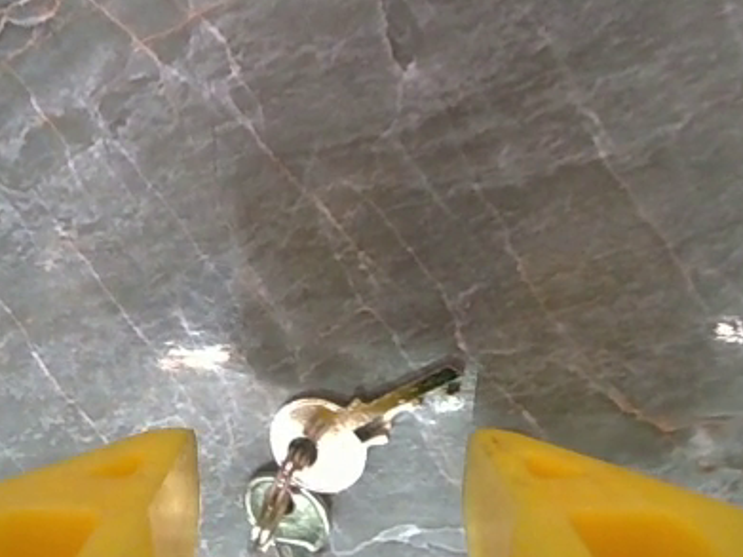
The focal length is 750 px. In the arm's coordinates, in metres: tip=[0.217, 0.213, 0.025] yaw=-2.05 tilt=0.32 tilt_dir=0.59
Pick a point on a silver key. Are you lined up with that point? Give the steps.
Silver key: pixel (356, 415)
Spot straight below the gripper: (355, 414)
Gap right in the image ~ 0.000 m
Gap up in the image ~ 0.000 m
Image right, in the arm's axes = (cos(yaw), sin(yaw)) = (cos(-2.05), sin(-2.05)) = (-0.461, -0.887)
Image up, in the arm's axes = (-sin(yaw), cos(yaw)) = (0.887, -0.461)
Move = gap right * image right + gap up * image up = 0.000 * (-0.461, -0.887) + 0.000 * (0.887, -0.461) = (0.000, 0.000) m
New position = tip + move = (0.217, 0.213) + (0.000, 0.000) = (0.217, 0.213) m
Length of the move = sqrt(0.000**2 + 0.000**2) = 0.000 m
Lined up (within 0.02 m)? 0.000 < 0.02, so yes
